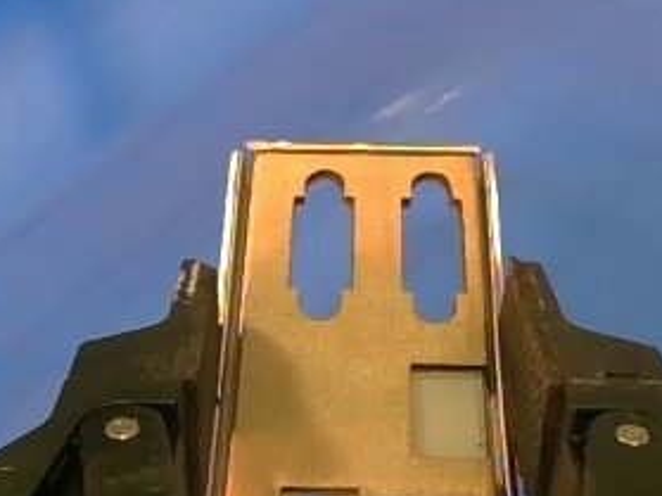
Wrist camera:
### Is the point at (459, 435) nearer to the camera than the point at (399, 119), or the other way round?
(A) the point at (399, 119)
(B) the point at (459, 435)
B

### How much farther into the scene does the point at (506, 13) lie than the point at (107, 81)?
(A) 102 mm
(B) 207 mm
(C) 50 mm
C

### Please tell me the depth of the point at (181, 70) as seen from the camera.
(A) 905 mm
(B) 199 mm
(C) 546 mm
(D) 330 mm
D

